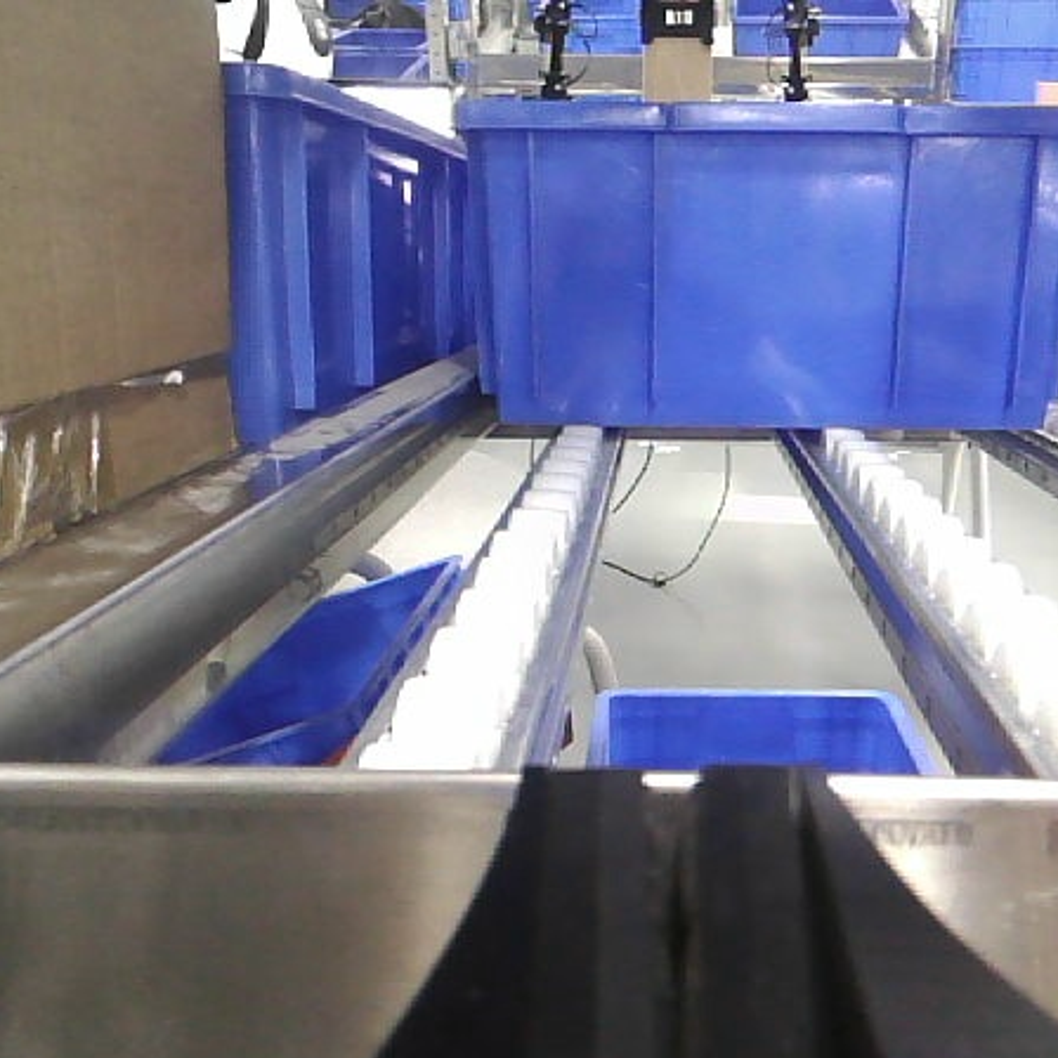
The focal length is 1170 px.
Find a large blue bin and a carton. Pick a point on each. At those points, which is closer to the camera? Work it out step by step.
Large blue bin: at (780, 263), depth ≈ 64.9 cm
Carton: at (60, 263), depth ≈ 38.7 cm
Depths: 38.7 < 64.9
Answer: carton
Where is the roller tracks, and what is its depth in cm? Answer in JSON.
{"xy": [508, 615], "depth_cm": 35.7}
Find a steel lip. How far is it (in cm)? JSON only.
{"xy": [192, 948], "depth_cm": 18.1}
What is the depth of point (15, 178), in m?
0.364
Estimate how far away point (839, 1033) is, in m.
0.078
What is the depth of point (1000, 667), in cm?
32.0
